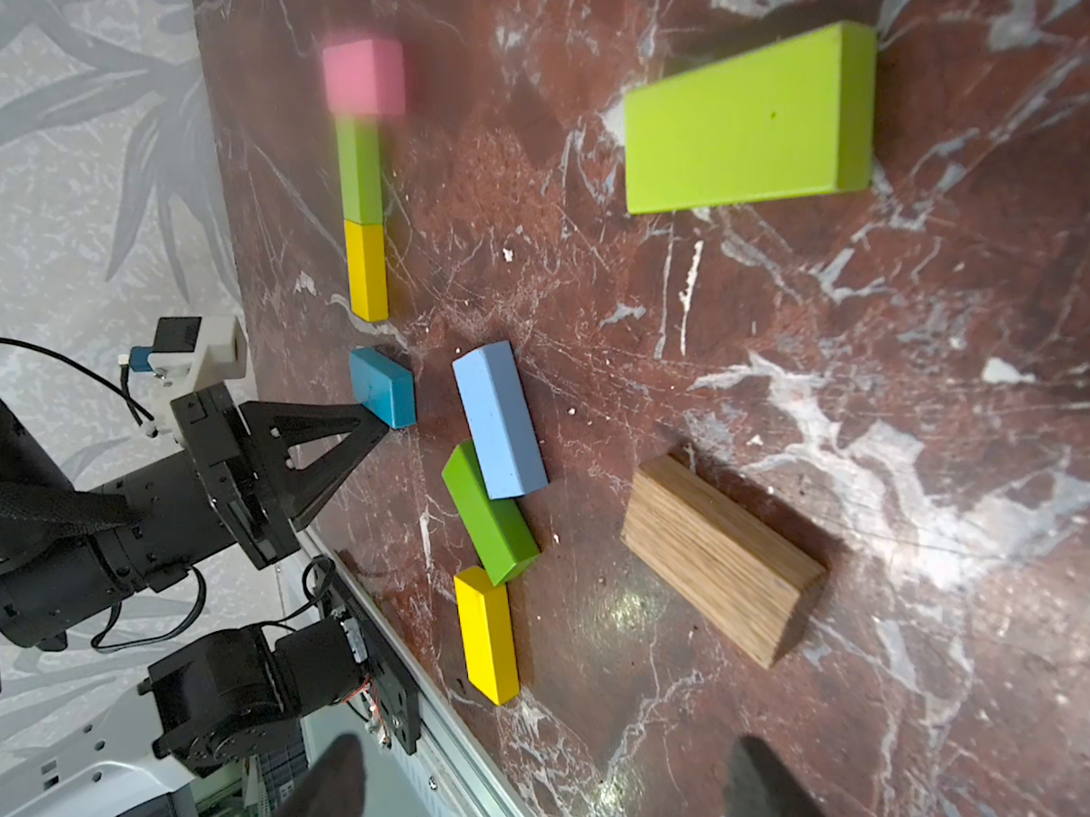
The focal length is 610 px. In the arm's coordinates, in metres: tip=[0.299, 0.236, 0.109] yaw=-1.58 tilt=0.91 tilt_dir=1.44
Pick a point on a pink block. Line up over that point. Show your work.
Pink block: at (361, 65)
Spot straight below the gripper: (865, 535)
Offset right in the picture: about -0.246 m
Offset up in the picture: about 0.120 m
Picture right, in the arm's axes = (cos(yaw), sin(yaw)) = (cos(-1.58), sin(-1.58)) = (-0.009, -1.000)
Picture up, in the arm's axes = (-sin(yaw), cos(yaw)) = (1.000, -0.009)
Move = offset right * picture right + offset up * picture up = -0.246 * (-0.009, -1.000) + 0.120 * (1.000, -0.009) = (0.122, 0.245) m
Target = tip + move = (0.299, 0.236) + (0.122, 0.245) = (0.421, 0.481) m
Distance to move = sqrt(0.122^2 + 0.245^2) = 0.274 m
Lined up before moving (within 0.02 m)? 0.274 >= 0.02, so no
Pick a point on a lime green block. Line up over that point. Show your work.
Lime green block: at (756, 128)
Spot straight below the gripper: (865, 535)
Offset right in the picture: about -0.034 m
Offset up in the picture: about 0.089 m
Picture right, in the arm's axes = (cos(yaw), sin(yaw)) = (cos(-1.58), sin(-1.58)) = (-0.009, -1.000)
Picture up, in the arm's axes = (-sin(yaw), cos(yaw)) = (1.000, -0.009)
Move = offset right * picture right + offset up * picture up = -0.034 * (-0.009, -1.000) + 0.089 * (1.000, -0.009) = (0.089, 0.033) m
Target = tip + move = (0.299, 0.236) + (0.089, 0.033) = (0.388, 0.269) m
Distance to move = sqrt(0.089^2 + 0.033^2) = 0.095 m
Lined up before moving (within 0.02 m)? 0.095 >= 0.02, so no
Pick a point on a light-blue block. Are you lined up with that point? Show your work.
Light-blue block: at (487, 375)
Spot straight below the gripper: (865, 535)
Offset right in the picture: about -0.150 m
Offset up in the picture: about 0.004 m
Picture right, in the arm's axes = (cos(yaw), sin(yaw)) = (cos(-1.58), sin(-1.58)) = (-0.009, -1.000)
Picture up, in the arm's axes = (-sin(yaw), cos(yaw)) = (1.000, -0.009)
Move = offset right * picture right + offset up * picture up = -0.150 * (-0.009, -1.000) + 0.004 * (1.000, -0.009) = (0.005, 0.150) m
Target = tip + move = (0.299, 0.236) + (0.005, 0.150) = (0.304, 0.386) m
Distance to move = sqrt(0.005^2 + 0.150^2) = 0.150 m
Lined up (within 0.02 m)? 0.150 >= 0.02, so no
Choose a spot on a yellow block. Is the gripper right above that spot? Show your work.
Yellow block: at (481, 596)
Spot straight below the gripper: (865, 535)
Offset right in the picture: about -0.163 m
Offset up in the picture: about -0.108 m
Picture right, in the arm's axes = (cos(yaw), sin(yaw)) = (cos(-1.58), sin(-1.58)) = (-0.009, -1.000)
Picture up, in the arm's axes = (-sin(yaw), cos(yaw)) = (1.000, -0.009)
Move = offset right * picture right + offset up * picture up = -0.163 * (-0.009, -1.000) + (-0.108) * (1.000, -0.009) = (-0.107, 0.164) m
Target = tip + move = (0.299, 0.236) + (-0.107, 0.164) = (0.192, 0.400) m
Distance to move = sqrt((-0.107)^2 + 0.164^2) = 0.196 m
Lined up (within 0.02 m)? 0.196 >= 0.02, so no
